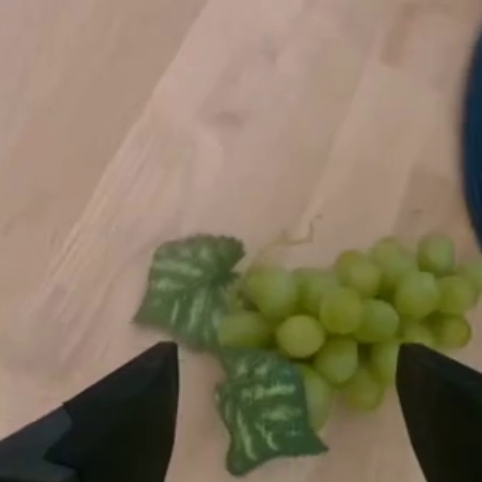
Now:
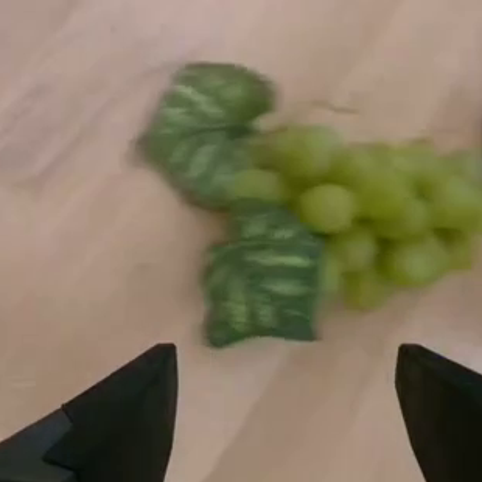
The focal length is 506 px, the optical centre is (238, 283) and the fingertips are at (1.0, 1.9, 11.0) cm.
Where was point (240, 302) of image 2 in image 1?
[246, 433]
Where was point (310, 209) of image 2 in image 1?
[284, 340]
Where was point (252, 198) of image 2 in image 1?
[232, 343]
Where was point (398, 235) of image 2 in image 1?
[375, 339]
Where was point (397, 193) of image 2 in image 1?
[353, 307]
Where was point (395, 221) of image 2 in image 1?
[365, 329]
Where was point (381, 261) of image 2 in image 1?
[369, 364]
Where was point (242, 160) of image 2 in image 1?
[228, 304]
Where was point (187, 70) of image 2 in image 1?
[161, 249]
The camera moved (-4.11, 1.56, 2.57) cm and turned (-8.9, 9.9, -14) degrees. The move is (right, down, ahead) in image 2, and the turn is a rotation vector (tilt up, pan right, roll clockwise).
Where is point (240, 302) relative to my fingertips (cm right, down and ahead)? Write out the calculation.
Same point in image 1: (246, 433)
Lens distortion: small
Corrected for the turn = (246, 433) rotated by (8.9, -9.9, 14) degrees = (133, 340)
Disparity in x = 133 − 240 = -107 px
Pixels from centre = 133 − 238 = -105 px
Depth = (focal length × move right − pixels from centre × move ahead) / disparity = (506 × (-4.11) − (-105) × 2.57) / (-107) = (-2079.66 − (-269.85)) / (-107) = -1809.81 / (-107) = 16.9 cm
Right of the camera = (x − centre x) × depth / focal length = (240 − 238) × 16.9 / 506 = 0.1 cm
Down from the camera = (y − centre y) × depth / focal length = (302 − 283) × 16.9 / 506 = 0.6 cm
From the fingertips = (right, down, depth) − fingertips = (0.1, 0.6, 16.9) − (1.0, 1.9, 11.0) = (-0.9, -1.3, 5.9) cm
Between the fingers? no
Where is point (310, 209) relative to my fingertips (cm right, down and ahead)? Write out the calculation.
Same point in image 1: (284, 340)
Lens distortion: small
Corrected for the turn = (284, 340) rotated by (8.9, -9.9, 14) degrees = (192, 260)
Disparity in x = 192 − 310 = -118 px
Pixels from centre = 192 − 238 = -46 px
Depth = (focal length × move right − pixels from centre × move ahead) / disparity = (506 × (-4.11) − (-46) × 2.57) / (-118) = (-2079.66 − (-118.22)) / (-118) = -1961.44 / (-118) = 16.6 cm
Right of the camera = (x − centre x) × depth / focal length = (310 − 238) × 16.6 / 506 = 2.4 cm
Down from the camera = (y − centre y) × depth / focal length = (209 − 283) × 16.6 / 506 = -2.4 cm
From the fingertips = (right, down, depth) − fingertips = (2.4, -2.4, 16.6) − (1.0, 1.9, 11.0) = (1.4, -4.3, 5.6) cm
Between the fingers? no
